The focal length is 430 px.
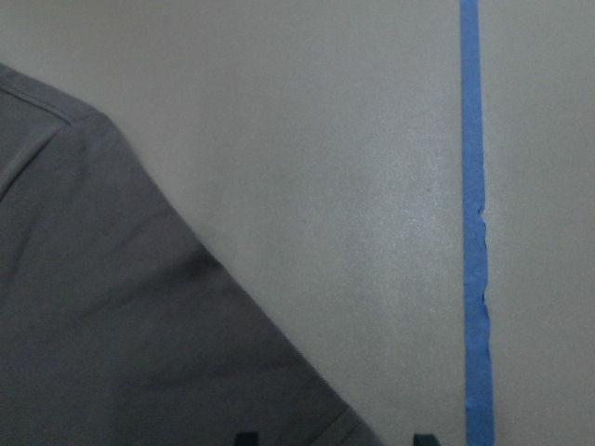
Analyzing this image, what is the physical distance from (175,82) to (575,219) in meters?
0.21

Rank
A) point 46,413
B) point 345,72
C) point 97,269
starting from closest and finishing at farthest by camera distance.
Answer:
point 46,413
point 97,269
point 345,72

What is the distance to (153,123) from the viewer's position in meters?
0.23

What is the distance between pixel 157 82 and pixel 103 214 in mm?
84

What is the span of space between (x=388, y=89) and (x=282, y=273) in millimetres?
115

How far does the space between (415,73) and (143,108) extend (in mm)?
147

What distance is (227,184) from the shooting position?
0.21 metres

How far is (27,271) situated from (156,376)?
0.260 feet

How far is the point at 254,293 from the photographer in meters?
0.18

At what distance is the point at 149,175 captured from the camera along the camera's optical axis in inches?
8.34

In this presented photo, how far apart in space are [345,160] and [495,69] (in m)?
0.10

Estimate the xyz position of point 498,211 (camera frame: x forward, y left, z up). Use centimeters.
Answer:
(19.3, -9.0, 0.5)

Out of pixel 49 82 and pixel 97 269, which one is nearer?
pixel 97 269

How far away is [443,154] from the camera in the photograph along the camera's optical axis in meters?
0.21

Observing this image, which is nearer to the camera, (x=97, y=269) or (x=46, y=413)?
(x=46, y=413)

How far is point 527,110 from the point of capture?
0.22m

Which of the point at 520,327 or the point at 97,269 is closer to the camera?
the point at 520,327

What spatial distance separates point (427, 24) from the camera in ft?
0.81

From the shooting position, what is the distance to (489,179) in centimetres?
20.0

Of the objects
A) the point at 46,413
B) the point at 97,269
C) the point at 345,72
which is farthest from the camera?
the point at 345,72

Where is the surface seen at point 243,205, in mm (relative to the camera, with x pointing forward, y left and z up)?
(201, 26, 7)

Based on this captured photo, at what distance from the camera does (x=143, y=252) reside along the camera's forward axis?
0.19 m

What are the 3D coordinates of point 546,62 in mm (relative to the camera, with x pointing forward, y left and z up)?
(230, -133, 85)
